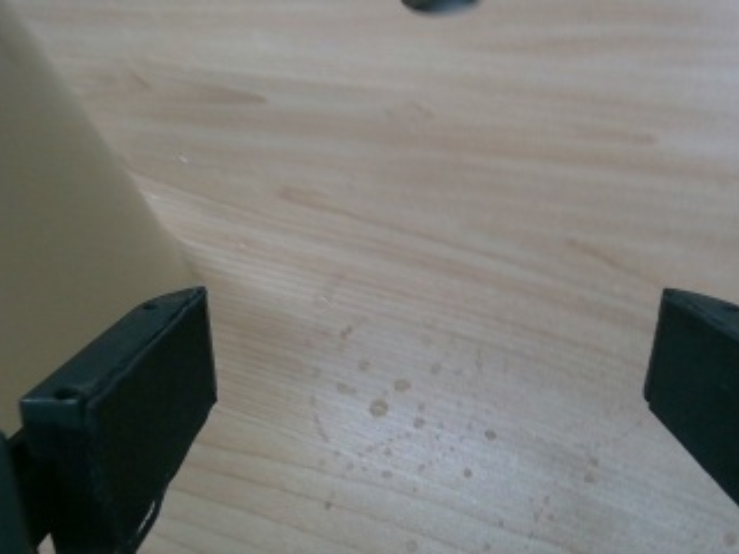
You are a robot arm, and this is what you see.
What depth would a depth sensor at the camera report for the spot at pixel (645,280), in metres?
Roughly 0.168 metres.

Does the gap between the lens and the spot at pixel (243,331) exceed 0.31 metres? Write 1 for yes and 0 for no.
0

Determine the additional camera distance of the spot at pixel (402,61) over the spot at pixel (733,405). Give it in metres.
I'd say 0.176 metres.

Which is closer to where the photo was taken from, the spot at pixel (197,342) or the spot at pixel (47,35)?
That's the spot at pixel (197,342).

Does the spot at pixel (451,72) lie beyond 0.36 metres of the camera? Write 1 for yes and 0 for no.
0

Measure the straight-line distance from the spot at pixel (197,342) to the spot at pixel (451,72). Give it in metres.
Around 0.198 metres, point to point.

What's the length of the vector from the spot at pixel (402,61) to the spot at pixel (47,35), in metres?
I'd say 0.233 metres.

